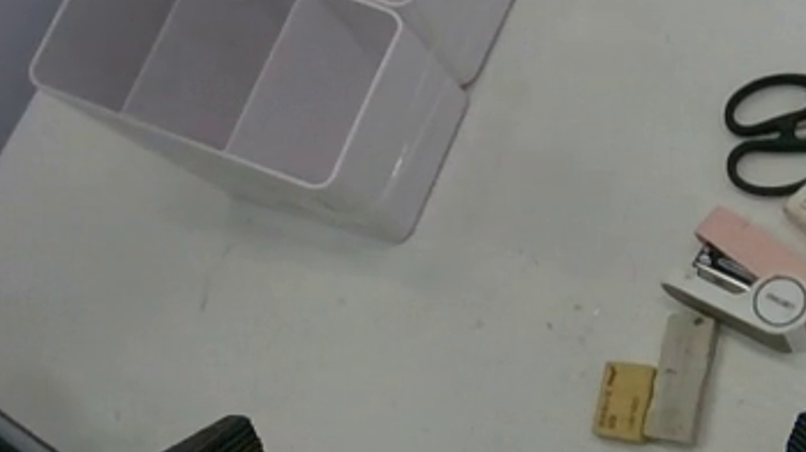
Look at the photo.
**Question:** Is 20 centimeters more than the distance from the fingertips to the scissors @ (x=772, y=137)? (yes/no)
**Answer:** No.

